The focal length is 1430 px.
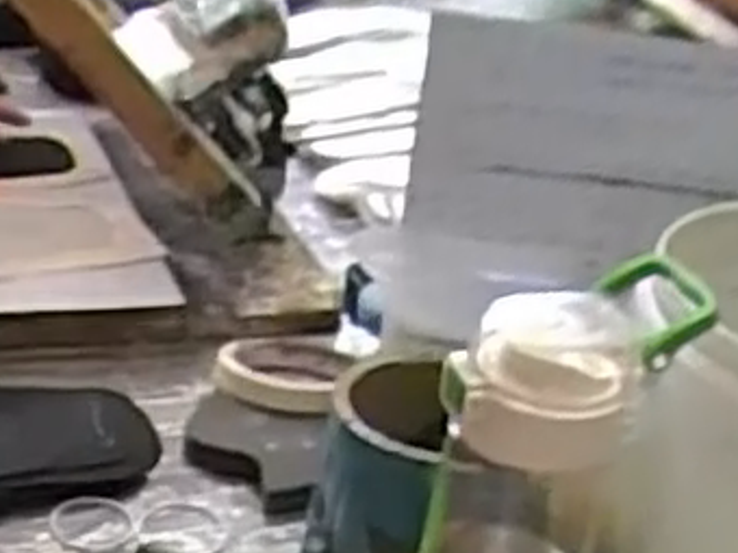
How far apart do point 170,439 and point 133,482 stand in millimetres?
51

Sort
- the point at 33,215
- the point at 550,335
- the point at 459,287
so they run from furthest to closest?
the point at 33,215 → the point at 459,287 → the point at 550,335

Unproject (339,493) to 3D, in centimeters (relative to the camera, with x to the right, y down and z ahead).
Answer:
(-1.5, 10.7, 70.2)

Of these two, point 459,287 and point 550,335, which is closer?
point 550,335

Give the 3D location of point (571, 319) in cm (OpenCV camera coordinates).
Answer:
(7.9, 1.7, 56.5)

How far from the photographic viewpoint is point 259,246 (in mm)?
1038

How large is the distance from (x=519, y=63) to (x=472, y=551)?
0.937 ft

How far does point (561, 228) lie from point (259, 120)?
0.30 meters

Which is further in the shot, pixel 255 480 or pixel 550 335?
pixel 255 480

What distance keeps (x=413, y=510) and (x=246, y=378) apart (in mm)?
217

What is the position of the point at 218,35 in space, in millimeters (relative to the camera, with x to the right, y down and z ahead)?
(-104, -165, 977)

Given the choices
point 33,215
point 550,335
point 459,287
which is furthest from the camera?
point 33,215

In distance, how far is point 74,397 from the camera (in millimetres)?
821

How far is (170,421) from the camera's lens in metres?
0.85

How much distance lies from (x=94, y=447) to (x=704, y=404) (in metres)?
0.34

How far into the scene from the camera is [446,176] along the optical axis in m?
0.79

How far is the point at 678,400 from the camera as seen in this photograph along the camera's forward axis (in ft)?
1.99

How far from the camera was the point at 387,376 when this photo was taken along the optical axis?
2.415 ft

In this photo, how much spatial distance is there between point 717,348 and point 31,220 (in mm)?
579

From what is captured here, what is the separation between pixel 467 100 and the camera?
779 mm

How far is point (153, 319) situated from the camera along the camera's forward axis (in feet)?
3.02

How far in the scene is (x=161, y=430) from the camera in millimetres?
842
